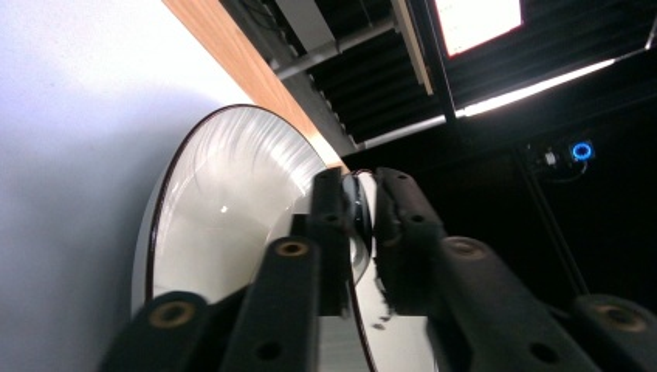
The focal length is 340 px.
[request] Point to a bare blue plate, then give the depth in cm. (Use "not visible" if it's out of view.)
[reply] not visible
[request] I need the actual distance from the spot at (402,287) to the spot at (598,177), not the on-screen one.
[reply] The distance is about 155.8 centimetres.
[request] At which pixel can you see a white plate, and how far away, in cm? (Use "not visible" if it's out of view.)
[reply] (225,210), 16.0 centimetres
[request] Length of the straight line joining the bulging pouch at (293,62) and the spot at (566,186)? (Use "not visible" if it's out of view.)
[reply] not visible
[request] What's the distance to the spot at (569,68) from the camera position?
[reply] It's roughly 216.1 centimetres from the lens.
